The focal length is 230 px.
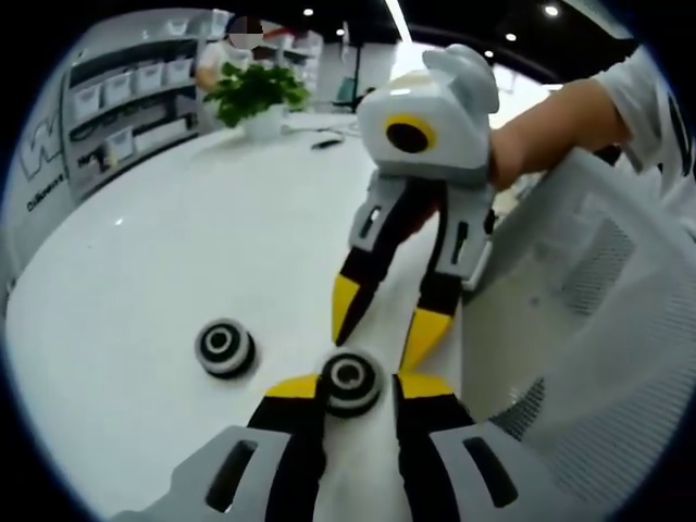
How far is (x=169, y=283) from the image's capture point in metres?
0.181

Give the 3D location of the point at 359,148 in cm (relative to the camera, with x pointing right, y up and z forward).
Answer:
(1.2, 33.3, 58.9)

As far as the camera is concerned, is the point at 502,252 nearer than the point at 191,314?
No

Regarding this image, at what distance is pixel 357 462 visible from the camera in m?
0.099

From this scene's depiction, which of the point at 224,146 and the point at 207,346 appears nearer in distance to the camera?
the point at 207,346

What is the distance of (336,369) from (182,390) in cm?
11.6

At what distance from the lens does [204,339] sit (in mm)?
128

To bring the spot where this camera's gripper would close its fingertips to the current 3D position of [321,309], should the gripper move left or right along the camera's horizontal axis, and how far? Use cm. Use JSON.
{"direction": "left", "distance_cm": 3.1}

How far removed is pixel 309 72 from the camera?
3.025 meters

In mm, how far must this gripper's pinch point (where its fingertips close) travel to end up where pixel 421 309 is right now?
50

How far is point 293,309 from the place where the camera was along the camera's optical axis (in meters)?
0.180

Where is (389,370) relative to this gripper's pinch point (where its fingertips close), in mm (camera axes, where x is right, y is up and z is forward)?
(21, -13, 33)

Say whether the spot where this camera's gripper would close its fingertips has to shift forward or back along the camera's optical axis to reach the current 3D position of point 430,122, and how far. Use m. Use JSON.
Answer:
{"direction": "back", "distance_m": 0.024}

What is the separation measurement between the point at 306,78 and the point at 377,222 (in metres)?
4.508

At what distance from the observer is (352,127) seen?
0.901 metres

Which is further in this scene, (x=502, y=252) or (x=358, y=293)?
(x=502, y=252)

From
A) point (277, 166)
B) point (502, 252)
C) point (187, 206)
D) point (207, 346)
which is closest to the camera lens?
point (207, 346)

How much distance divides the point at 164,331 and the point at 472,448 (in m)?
0.220

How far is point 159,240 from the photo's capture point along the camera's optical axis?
0.229 meters

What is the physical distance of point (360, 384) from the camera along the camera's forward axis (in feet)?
0.397

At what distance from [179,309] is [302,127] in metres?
0.954

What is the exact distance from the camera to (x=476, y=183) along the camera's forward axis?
0.119 m

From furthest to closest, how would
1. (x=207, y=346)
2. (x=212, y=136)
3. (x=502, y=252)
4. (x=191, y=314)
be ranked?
(x=212, y=136) > (x=502, y=252) > (x=191, y=314) > (x=207, y=346)

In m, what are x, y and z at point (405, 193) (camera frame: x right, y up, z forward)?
(0.034, 0.050, 0.150)

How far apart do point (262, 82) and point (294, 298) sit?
0.703 m

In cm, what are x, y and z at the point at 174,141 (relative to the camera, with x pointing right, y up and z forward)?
(-183.6, 127.3, 154.8)

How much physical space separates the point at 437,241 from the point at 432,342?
5.9 centimetres
